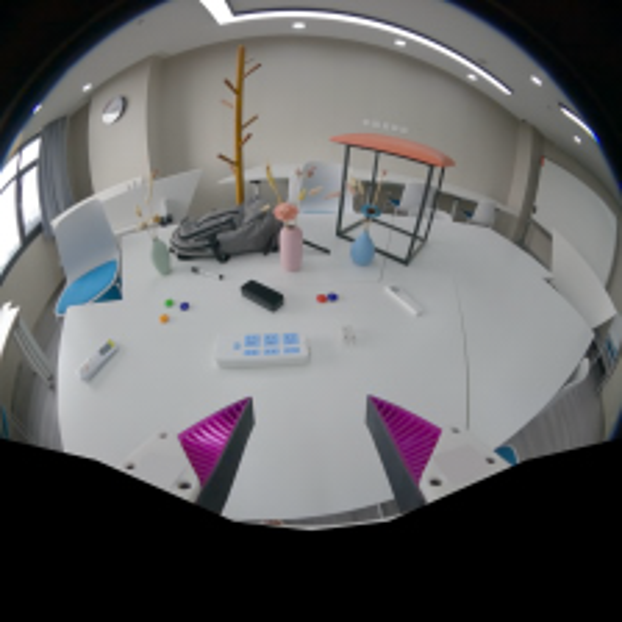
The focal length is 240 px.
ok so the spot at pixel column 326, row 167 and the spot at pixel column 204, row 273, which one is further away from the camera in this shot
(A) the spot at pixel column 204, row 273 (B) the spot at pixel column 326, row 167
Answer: (B) the spot at pixel column 326, row 167
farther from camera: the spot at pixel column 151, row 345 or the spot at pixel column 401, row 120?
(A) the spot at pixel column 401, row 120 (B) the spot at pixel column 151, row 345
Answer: (A) the spot at pixel column 401, row 120
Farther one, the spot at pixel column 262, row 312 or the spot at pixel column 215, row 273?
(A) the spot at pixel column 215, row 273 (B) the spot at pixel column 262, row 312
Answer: (A) the spot at pixel column 215, row 273
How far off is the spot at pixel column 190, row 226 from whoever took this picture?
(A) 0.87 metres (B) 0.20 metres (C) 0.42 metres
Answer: (A) 0.87 metres
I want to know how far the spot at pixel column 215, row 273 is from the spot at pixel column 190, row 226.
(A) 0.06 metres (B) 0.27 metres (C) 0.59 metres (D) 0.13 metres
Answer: (B) 0.27 metres
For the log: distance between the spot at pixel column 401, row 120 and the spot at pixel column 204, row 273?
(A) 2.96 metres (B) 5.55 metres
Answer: (A) 2.96 metres
